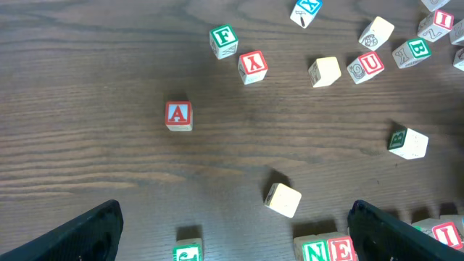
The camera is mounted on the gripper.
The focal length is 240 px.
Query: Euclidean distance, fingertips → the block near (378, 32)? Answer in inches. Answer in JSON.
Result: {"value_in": 14.6}
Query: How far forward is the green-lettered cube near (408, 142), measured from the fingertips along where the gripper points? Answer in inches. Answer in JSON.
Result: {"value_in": 7.7}
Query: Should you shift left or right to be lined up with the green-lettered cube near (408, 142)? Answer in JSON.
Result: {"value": "right"}
